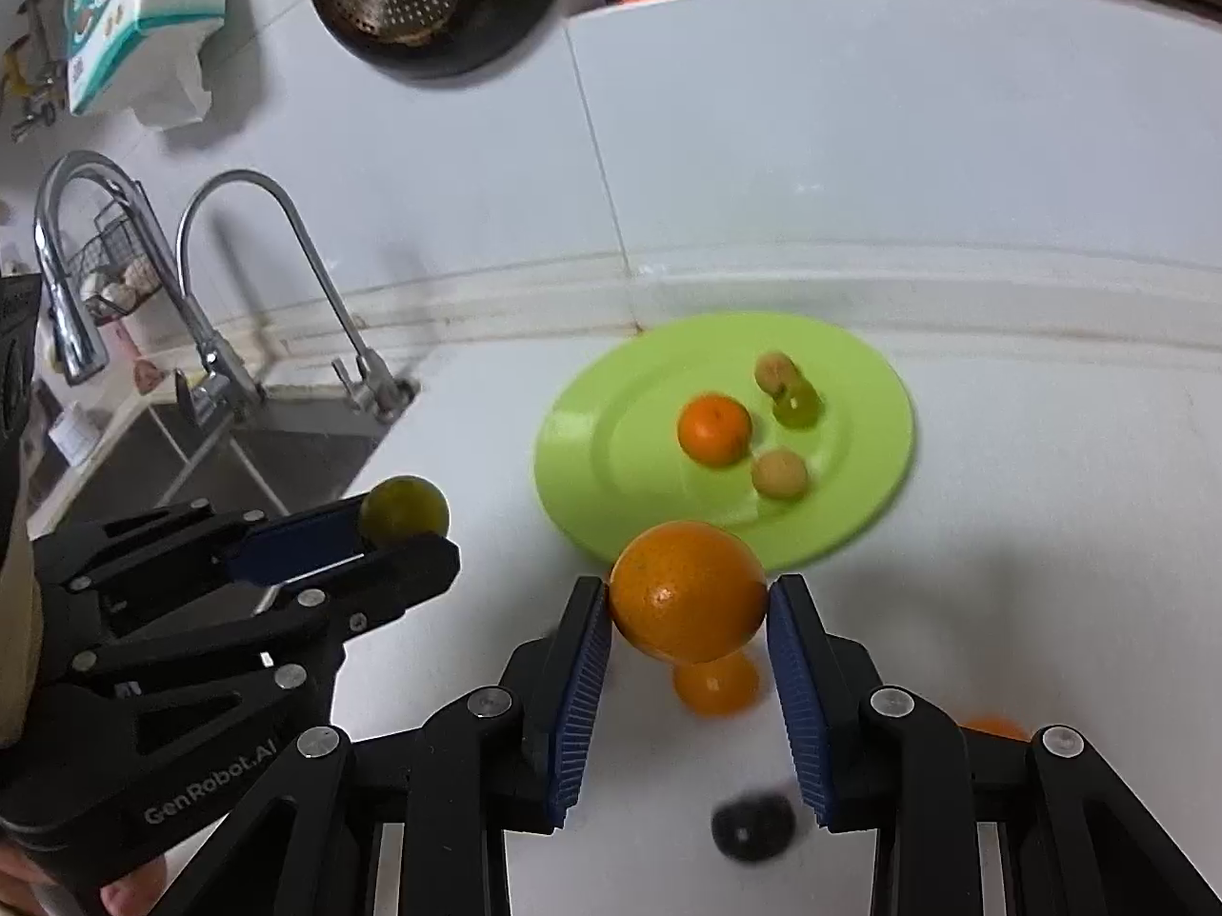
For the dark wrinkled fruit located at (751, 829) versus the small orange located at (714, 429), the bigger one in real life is the small orange.
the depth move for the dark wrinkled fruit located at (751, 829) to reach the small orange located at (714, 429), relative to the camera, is farther
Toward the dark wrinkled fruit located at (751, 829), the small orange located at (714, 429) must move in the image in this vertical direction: down.
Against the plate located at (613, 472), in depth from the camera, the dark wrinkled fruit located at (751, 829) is closer.
